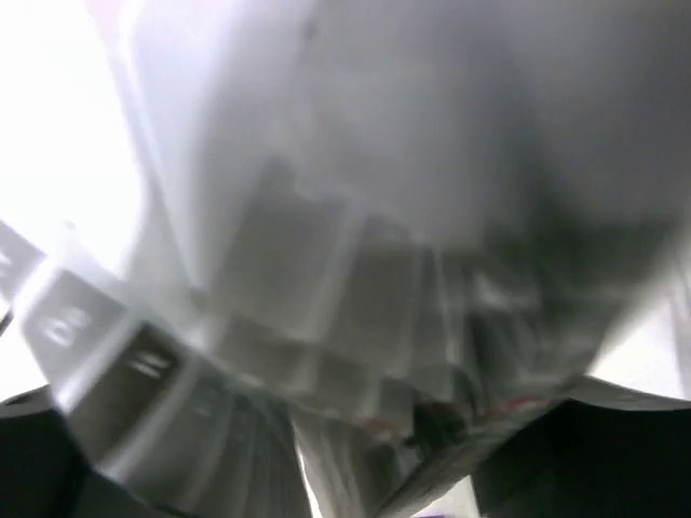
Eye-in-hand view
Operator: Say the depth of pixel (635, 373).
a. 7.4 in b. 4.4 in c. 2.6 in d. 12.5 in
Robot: d
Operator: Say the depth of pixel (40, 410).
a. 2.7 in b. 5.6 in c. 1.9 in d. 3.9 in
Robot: a
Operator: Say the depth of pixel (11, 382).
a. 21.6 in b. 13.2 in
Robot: a
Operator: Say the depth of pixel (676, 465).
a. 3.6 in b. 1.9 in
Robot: b
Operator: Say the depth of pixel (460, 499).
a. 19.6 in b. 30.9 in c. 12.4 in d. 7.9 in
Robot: c
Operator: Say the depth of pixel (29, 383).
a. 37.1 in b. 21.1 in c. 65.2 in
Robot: b
